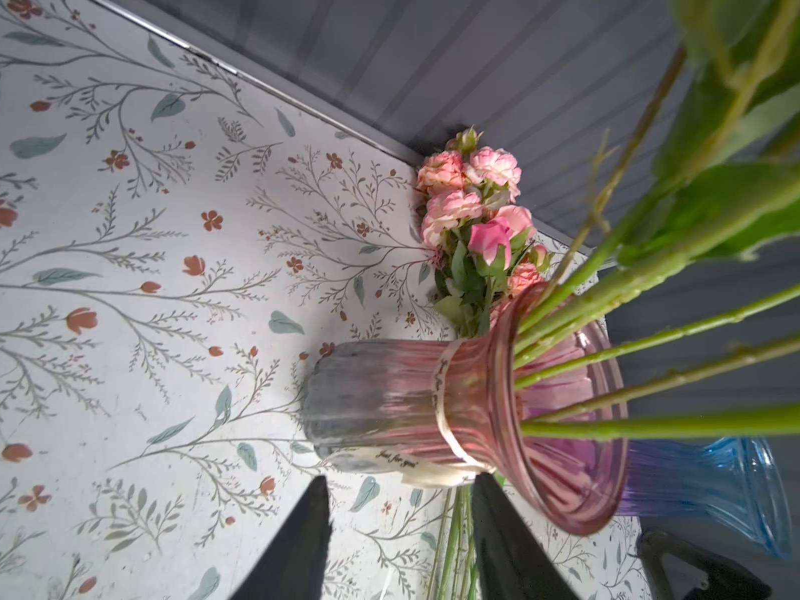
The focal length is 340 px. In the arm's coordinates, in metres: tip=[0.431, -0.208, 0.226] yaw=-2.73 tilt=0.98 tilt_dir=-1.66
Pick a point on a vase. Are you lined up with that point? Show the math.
Vase: at (368, 415)
Going straight down, the gripper lands at: (234, 457)
Error right in the image ≈ 0.053 m
Error up in the image ≈ 0.025 m
Image right, in the arm's axes = (cos(yaw), sin(yaw)) = (cos(-2.73), sin(-2.73)) = (-0.916, -0.400)
Image up, in the arm's axes = (-sin(yaw), cos(yaw)) = (0.400, -0.916)
Move = error right · image right + error up · image up = 0.053 · (-0.916, -0.400) + 0.025 · (0.400, -0.916) = (-0.039, -0.044) m
Target = tip + move = (0.431, -0.208) + (-0.039, -0.044) = (0.392, -0.252) m
Length of the move = √((-0.039)² + (-0.044)²) = 0.059 m
Lined up (within 0.02 m)? 0.059 ≥ 0.02, so no
